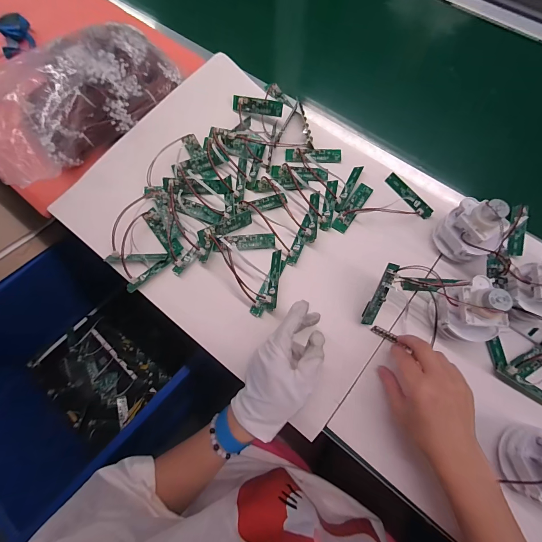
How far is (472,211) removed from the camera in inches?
13.83

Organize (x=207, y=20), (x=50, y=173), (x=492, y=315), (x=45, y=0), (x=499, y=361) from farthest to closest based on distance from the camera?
(x=207, y=20) > (x=45, y=0) > (x=50, y=173) > (x=499, y=361) > (x=492, y=315)

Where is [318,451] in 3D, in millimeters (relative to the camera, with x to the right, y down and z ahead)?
(87, 331, 531)

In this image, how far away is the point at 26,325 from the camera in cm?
70.2

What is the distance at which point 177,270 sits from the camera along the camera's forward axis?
397mm

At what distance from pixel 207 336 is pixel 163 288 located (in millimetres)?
87

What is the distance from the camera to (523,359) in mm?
354

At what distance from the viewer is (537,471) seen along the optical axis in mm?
285

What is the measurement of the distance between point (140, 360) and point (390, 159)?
30.14 inches

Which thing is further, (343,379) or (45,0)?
(45,0)

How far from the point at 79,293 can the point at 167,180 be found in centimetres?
55.7

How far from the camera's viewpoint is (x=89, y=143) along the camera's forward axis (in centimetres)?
43.8

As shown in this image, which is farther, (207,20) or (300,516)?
(207,20)

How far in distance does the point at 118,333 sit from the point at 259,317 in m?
0.612

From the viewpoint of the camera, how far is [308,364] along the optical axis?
301mm

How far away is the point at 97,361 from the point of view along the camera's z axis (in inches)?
31.15

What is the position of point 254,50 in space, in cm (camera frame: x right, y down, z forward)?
(-5.2, -71.1, 93.7)

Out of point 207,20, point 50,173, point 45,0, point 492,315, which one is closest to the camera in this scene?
point 492,315

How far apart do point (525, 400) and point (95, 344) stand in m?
0.917

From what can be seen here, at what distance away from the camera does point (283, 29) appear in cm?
90.6

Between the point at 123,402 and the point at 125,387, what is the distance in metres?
0.035

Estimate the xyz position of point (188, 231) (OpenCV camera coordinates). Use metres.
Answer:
(-0.118, -0.057, 0.414)

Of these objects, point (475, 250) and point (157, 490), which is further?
point (475, 250)
